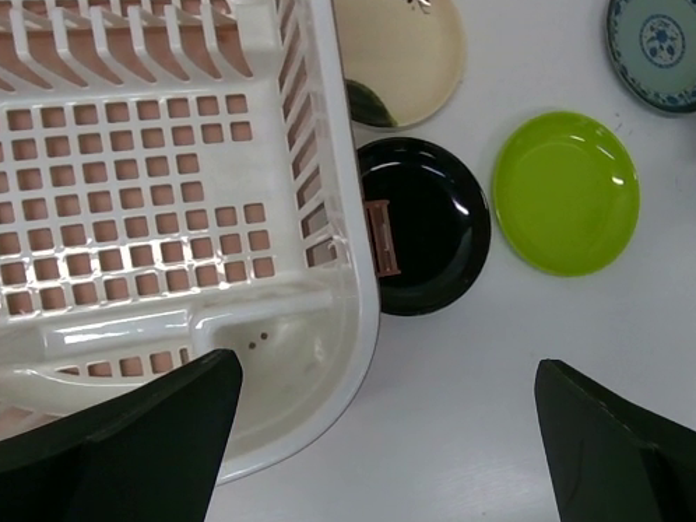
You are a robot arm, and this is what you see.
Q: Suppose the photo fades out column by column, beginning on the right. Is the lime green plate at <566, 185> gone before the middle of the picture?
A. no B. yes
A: B
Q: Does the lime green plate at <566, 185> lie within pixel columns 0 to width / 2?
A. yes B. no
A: B
